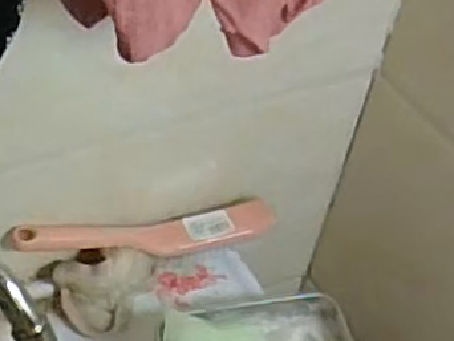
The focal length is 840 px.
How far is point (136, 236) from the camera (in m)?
0.68
